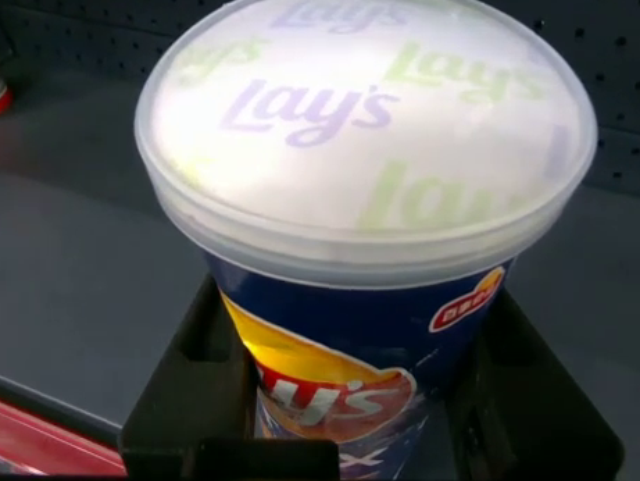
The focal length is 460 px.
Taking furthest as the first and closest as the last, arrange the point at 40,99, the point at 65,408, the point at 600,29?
the point at 40,99
the point at 600,29
the point at 65,408

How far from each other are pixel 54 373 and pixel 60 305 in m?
0.046

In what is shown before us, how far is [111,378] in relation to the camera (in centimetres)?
24.5

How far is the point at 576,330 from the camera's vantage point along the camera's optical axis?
0.946 ft

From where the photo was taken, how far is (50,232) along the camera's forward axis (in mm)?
311

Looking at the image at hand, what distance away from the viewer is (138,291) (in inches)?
11.20

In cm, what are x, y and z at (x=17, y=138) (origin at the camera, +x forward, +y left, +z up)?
(37.6, 25.5, 8.6)

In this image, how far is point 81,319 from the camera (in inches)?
10.57

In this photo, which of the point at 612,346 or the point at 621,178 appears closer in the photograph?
the point at 612,346

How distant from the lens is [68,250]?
30.2 cm

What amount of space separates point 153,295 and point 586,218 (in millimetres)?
318

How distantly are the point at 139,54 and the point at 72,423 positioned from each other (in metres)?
0.339

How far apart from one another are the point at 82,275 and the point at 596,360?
32.1cm

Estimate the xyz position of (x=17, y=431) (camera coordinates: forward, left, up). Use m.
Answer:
(0.235, 0.160, -0.101)

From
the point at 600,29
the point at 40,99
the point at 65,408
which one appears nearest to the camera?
the point at 65,408

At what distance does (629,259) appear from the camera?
0.328 metres

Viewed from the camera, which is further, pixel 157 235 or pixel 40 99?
pixel 40 99

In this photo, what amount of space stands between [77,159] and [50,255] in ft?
0.335

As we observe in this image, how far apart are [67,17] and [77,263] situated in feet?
0.893

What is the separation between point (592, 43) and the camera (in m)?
0.305

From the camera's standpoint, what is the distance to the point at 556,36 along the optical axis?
1.017ft

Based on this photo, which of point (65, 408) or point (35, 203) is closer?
point (65, 408)

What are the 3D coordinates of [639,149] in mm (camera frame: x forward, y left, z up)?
(343, -235, 67)
